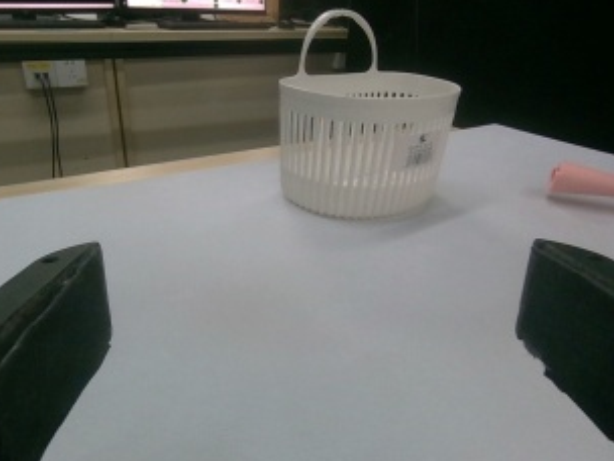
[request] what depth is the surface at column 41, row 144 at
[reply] 1276 millimetres.
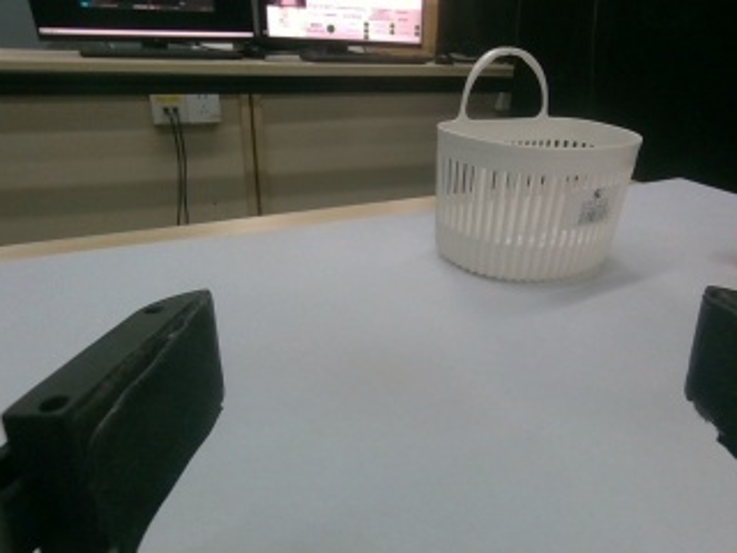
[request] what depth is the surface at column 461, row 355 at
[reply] 278 millimetres.
